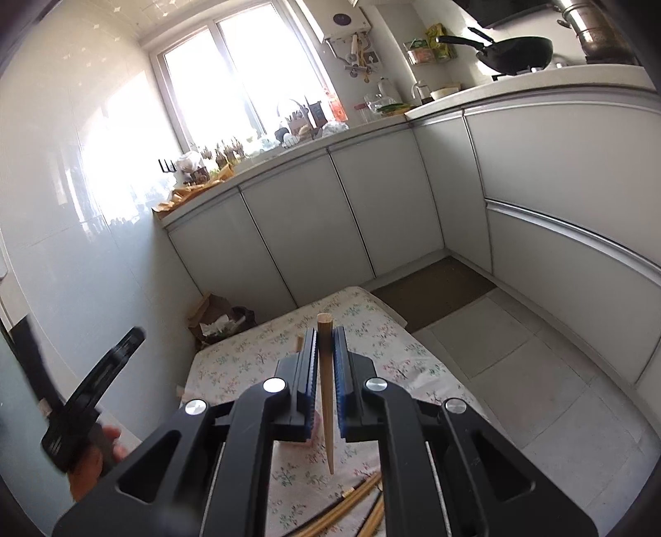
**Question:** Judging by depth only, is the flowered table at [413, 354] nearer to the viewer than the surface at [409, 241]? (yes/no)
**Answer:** yes

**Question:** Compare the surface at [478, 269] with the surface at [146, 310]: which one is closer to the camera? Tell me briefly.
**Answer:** The surface at [146, 310], it seems.

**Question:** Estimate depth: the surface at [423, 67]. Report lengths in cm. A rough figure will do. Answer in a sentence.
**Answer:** The camera is 101 cm from the surface at [423, 67].

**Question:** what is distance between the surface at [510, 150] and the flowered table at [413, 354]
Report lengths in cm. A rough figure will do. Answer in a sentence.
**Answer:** It's about 61 cm.

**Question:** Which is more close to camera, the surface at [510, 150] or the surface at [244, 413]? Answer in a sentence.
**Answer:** Pretty sure it's the surface at [244, 413].

